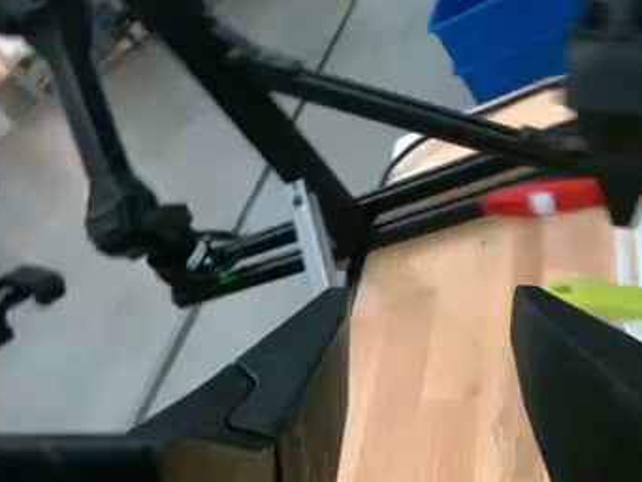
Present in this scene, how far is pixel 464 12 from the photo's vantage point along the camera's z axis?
2292 mm

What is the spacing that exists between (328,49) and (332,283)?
3.332 m

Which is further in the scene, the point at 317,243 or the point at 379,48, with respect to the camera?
the point at 379,48

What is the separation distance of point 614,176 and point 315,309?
0.737 ft

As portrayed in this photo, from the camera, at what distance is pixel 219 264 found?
74.6 cm

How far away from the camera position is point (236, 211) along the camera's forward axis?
119.50 inches

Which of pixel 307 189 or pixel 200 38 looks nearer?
pixel 200 38

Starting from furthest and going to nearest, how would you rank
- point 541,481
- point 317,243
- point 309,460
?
1. point 317,243
2. point 541,481
3. point 309,460

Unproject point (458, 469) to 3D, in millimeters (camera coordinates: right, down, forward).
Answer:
(89, 147, 394)

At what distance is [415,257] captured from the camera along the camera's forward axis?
0.570 metres

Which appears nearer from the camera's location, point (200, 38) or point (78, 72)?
point (200, 38)

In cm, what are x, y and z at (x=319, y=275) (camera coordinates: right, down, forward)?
(-0.1, 3.1, 56.5)

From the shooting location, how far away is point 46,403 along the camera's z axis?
9.206ft

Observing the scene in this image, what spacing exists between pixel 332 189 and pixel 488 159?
0.150m

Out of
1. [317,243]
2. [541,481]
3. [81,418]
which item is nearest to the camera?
[541,481]

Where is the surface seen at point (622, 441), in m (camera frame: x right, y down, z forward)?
(0.034, 0.023, 0.067)

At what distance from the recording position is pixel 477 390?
425 mm

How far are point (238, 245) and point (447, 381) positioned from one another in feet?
1.205

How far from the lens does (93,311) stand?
10.411 ft

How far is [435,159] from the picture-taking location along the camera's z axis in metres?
0.634

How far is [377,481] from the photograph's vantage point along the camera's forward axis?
1.410 ft

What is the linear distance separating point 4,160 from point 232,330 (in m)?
3.536

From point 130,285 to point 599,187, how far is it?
10.033 ft
